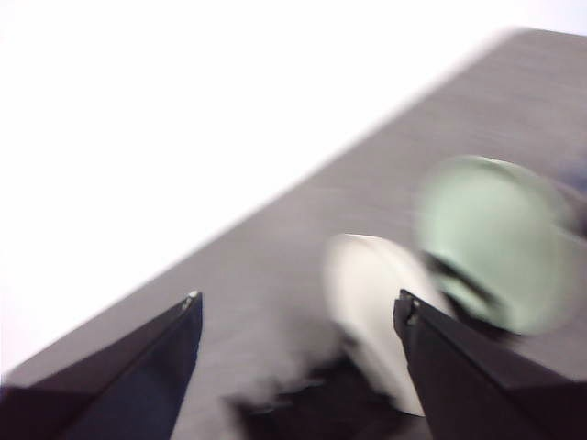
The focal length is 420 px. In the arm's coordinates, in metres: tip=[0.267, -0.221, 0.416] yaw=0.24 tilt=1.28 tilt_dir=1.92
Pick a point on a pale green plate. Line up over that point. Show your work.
Pale green plate: at (492, 237)
Going straight down, the gripper lands: below the image
Error right in the image: about 0.140 m
Error up in the image: about 0.302 m
Image right, in the arm's axes = (cos(yaw), sin(yaw)) = (cos(0.24), sin(0.24)) = (0.971, 0.238)
Image up, in the arm's axes = (-sin(yaw), cos(yaw)) = (-0.238, 0.971)
Move = error right * image right + error up * image up = 0.140 * (0.971, 0.238) + 0.302 * (-0.238, 0.971) = (0.064, 0.327) m
New position = tip + move = (0.267, -0.221) + (0.064, 0.327) = (0.331, 0.106) m
Length of the move = sqrt(0.064^2 + 0.327^2) = 0.333 m
Lined up before moving (within 0.02 m)? 0.333 >= 0.02, so no
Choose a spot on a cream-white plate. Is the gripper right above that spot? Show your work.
Cream-white plate: at (371, 303)
Going straight down, the gripper lands: below the image
Error right in the image: about -0.021 m
Error up in the image: about 0.256 m
Image right, in the arm's axes = (cos(yaw), sin(yaw)) = (cos(0.24), sin(0.24)) = (0.971, 0.238)
Image up, in the arm's axes = (-sin(yaw), cos(yaw)) = (-0.238, 0.971)
Move = error right * image right + error up * image up = -0.021 * (0.971, 0.238) + 0.256 * (-0.238, 0.971) = (-0.081, 0.244) m
New position = tip + move = (0.267, -0.221) + (-0.081, 0.244) = (0.186, 0.023) m
Length of the move = sqrt((-0.081)^2 + 0.244^2) = 0.257 m
Lined up (within 0.02 m)? 0.257 >= 0.02, so no
